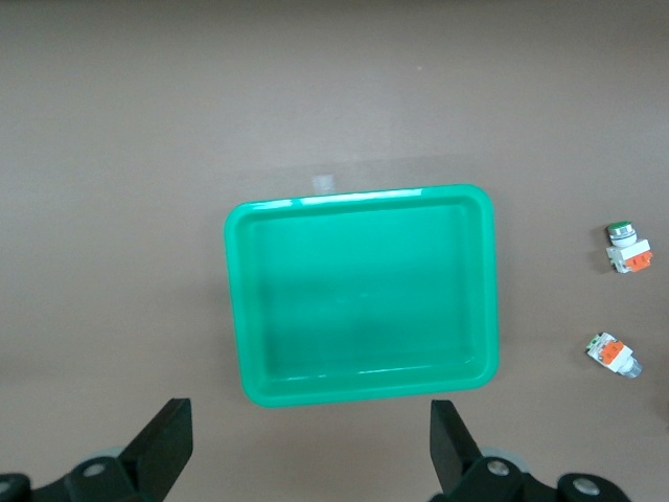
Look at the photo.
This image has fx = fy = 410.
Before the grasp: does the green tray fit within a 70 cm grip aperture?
yes
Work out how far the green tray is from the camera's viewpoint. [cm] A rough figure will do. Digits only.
53
